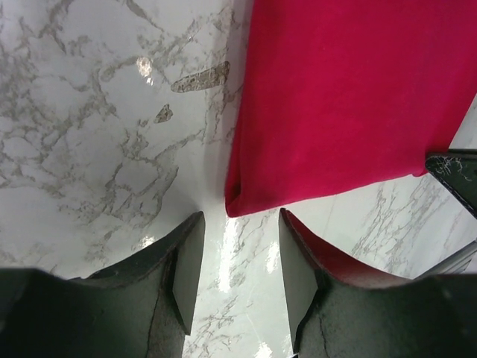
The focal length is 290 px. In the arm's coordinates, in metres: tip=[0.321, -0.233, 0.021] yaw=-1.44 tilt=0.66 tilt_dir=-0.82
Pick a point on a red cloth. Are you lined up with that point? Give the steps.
Red cloth: pixel (360, 86)
Spot straight below the gripper: (236, 213)
Gap right in the picture ~ 0.079 m
Gap up in the picture ~ 0.055 m
Picture right, in the arm's axes = (cos(yaw), sin(yaw)) = (cos(-1.44), sin(-1.44)) = (0.130, -0.991)
Picture up, in the arm's axes = (-sin(yaw), cos(yaw)) = (0.991, 0.130)
Move = gap right * picture right + gap up * picture up = 0.079 * (0.130, -0.991) + 0.055 * (0.991, 0.130) = (0.065, -0.071) m
Goal = tip + move = (0.321, -0.233) + (0.065, -0.071) = (0.386, -0.304) m
Length of the move = sqrt(0.065**2 + (-0.071)**2) = 0.096 m
Lined up (within 0.02 m)? 0.096 >= 0.02, so no
